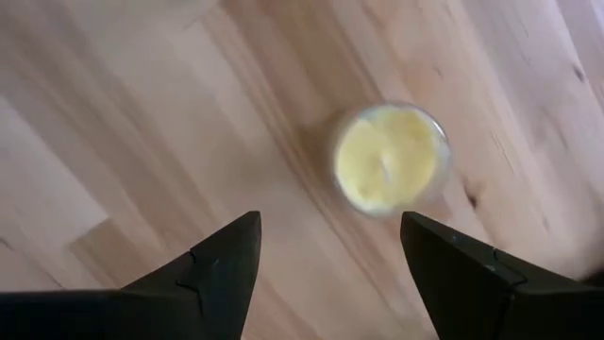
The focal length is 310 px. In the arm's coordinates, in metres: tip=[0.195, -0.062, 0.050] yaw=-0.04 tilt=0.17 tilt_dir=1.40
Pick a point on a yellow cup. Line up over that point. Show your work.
Yellow cup: pixel (391, 158)
Going straight down, the gripper lands at: (323, 179)
Offset right in the picture ≈ 0.028 m
Offset up in the picture ≈ 0.019 m
Picture right, in the arm's axes = (cos(yaw), sin(yaw)) = (cos(-0.04), sin(-0.04)) = (0.999, -0.040)
Picture up, in the arm's axes = (-sin(yaw), cos(yaw)) = (0.040, 0.999)
Move = offset right × picture right + offset up × picture up = 0.028 × (0.999, -0.040) + 0.019 × (0.040, 0.999) = (0.029, 0.018) m
New position = tip + move = (0.195, -0.062) + (0.029, 0.018) = (0.224, -0.044) m
Distance to move = √(0.029² + 0.018²) = 0.034 m
Lined up before moving (within 0.02 m)? 0.034 ≥ 0.02, so no
